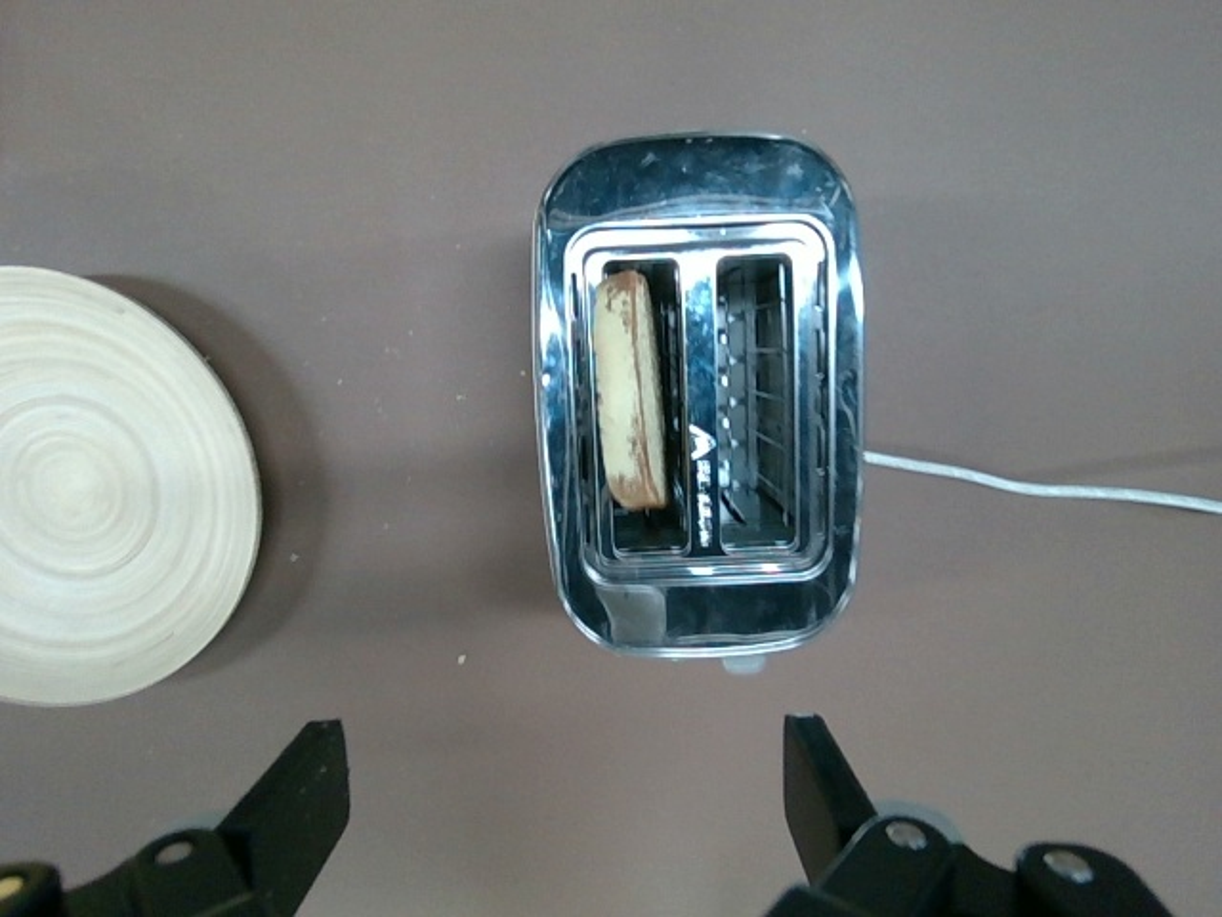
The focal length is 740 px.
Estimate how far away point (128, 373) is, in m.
0.501
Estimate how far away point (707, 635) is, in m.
0.362
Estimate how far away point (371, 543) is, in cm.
54.2
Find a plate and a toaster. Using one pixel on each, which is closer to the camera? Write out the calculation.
Plate: at (128, 476), depth: about 51.8 cm
Toaster: at (697, 272), depth: about 34.0 cm
Depths: 34.0 < 51.8
Answer: toaster
